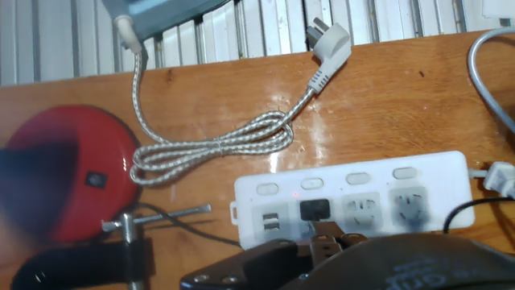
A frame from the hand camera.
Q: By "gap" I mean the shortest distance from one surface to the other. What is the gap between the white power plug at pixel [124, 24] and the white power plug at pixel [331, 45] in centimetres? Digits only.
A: 16.3
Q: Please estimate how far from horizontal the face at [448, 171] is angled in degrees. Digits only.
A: 3
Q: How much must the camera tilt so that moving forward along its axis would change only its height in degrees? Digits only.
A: 8
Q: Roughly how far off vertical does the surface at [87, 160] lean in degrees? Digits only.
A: 89
